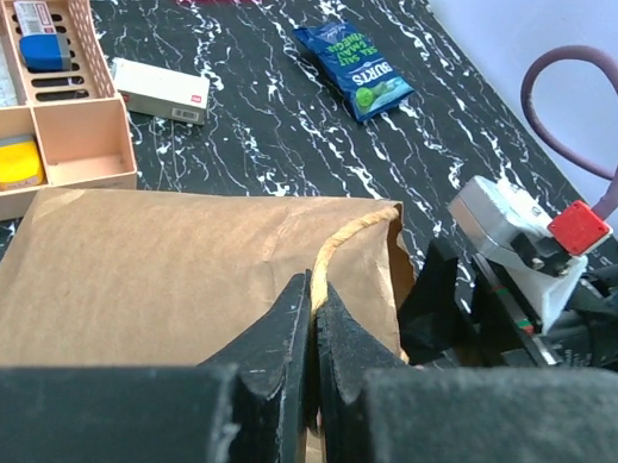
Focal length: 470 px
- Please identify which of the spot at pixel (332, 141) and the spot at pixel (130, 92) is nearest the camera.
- the spot at pixel (130, 92)
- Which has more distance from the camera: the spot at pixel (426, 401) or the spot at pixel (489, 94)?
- the spot at pixel (489, 94)
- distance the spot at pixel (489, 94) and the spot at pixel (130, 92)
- 0.644 metres
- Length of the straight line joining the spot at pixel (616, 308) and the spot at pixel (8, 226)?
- 0.517 metres
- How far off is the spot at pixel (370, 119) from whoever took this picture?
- 0.720 metres
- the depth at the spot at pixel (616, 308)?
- 0.262 metres
